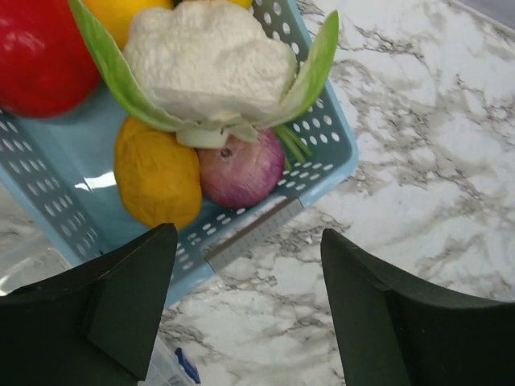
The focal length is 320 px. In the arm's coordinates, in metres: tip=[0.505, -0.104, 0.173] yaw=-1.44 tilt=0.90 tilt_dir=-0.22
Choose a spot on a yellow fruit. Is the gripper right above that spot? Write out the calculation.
Yellow fruit: at (156, 170)
Spot straight below the gripper: (201, 216)
Gap right in the image ≈ -0.033 m
Gap up in the image ≈ 0.033 m
Image right, in the arm's axes = (cos(yaw), sin(yaw)) = (cos(-1.44), sin(-1.44)) = (0.130, -0.991)
Image up, in the arm's axes = (-sin(yaw), cos(yaw)) = (0.991, 0.130)
Move = gap right × image right + gap up × image up = -0.033 × (0.130, -0.991) + 0.033 × (0.991, 0.130) = (0.028, 0.037) m
New position = tip + move = (0.505, -0.104) + (0.028, 0.037) = (0.533, -0.067) m
Length of the move = √(0.028² + 0.037²) = 0.046 m
Lined up (within 0.02 m)? 0.046 ≥ 0.02, so no
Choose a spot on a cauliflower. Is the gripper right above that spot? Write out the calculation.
Cauliflower: at (203, 59)
Spot straight below the gripper: (201, 216)
Gap right in the image ≈ -0.017 m
Gap up in the image ≈ 0.083 m
Image right, in the arm's axes = (cos(yaw), sin(yaw)) = (cos(-1.44), sin(-1.44)) = (0.130, -0.991)
Image up, in the arm's axes = (-sin(yaw), cos(yaw)) = (0.991, 0.130)
Move = gap right × image right + gap up × image up = -0.017 × (0.130, -0.991) + 0.083 × (0.991, 0.130) = (0.080, 0.028) m
New position = tip + move = (0.505, -0.104) + (0.080, 0.028) = (0.585, -0.076) m
Length of the move = √(0.080² + 0.028²) = 0.085 m
Lined up (within 0.02 m)? 0.085 ≥ 0.02, so no
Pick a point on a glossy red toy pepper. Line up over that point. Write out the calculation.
Glossy red toy pepper: at (49, 72)
Spot straight below the gripper: (201, 216)
Gap right in the image ≈ -0.091 m
Gap up in the image ≈ 0.088 m
Image right, in the arm's axes = (cos(yaw), sin(yaw)) = (cos(-1.44), sin(-1.44)) = (0.130, -0.991)
Image up, in the arm's axes = (-sin(yaw), cos(yaw)) = (0.991, 0.130)
Move = gap right × image right + gap up × image up = -0.091 × (0.130, -0.991) + 0.088 × (0.991, 0.130) = (0.075, 0.102) m
New position = tip + move = (0.505, -0.104) + (0.075, 0.102) = (0.580, -0.002) m
Length of the move = √(0.075² + 0.102²) = 0.127 m
Lined up to begin with (within 0.02 m)? 0.127 ≥ 0.02, so no
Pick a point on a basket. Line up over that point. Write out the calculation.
Basket: at (56, 161)
Spot straight below the gripper: (201, 216)
Gap right in the image ≈ -0.101 m
Gap up in the image ≈ 0.042 m
Image right, in the arm's axes = (cos(yaw), sin(yaw)) = (cos(-1.44), sin(-1.44)) = (0.130, -0.991)
Image up, in the arm's axes = (-sin(yaw), cos(yaw)) = (0.991, 0.130)
Move = gap right × image right + gap up × image up = -0.101 × (0.130, -0.991) + 0.042 × (0.991, 0.130) = (0.028, 0.106) m
New position = tip + move = (0.505, -0.104) + (0.028, 0.106) = (0.533, 0.002) m
Length of the move = √(0.028² + 0.106²) = 0.110 m
Lined up to begin with (within 0.02 m)? 0.110 ≥ 0.02, so no
